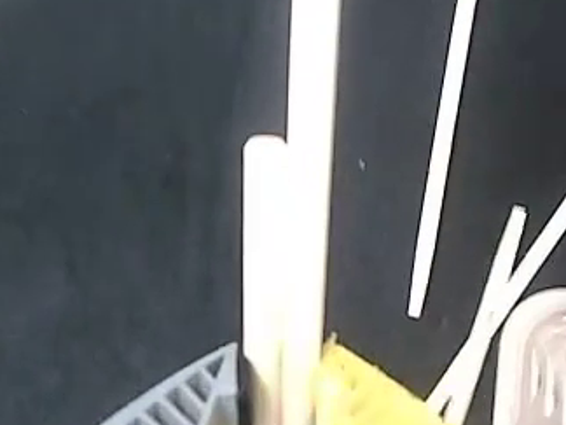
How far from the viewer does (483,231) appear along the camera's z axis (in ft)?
0.845

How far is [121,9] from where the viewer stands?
0.849 feet

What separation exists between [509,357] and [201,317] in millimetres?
102

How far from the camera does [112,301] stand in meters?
0.263

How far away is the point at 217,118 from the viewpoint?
0.259 m

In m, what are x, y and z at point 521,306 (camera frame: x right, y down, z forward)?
(0.078, 0.031, 0.257)

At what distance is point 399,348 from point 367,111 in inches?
3.09

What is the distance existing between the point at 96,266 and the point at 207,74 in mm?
73

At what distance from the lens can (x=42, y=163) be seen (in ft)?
0.859

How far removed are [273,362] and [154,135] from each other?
0.464ft

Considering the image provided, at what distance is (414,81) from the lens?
0.257 meters

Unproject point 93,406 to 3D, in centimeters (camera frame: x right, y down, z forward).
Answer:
(-6.3, 6.5, 26.4)

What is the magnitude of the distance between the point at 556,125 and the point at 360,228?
7.1 cm

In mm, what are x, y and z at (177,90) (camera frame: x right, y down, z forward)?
(-34, -40, 259)

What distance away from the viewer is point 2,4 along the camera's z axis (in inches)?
10.24

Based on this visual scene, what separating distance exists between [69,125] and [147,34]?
0.039 meters

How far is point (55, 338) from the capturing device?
264 millimetres

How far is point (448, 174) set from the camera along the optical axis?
0.258m
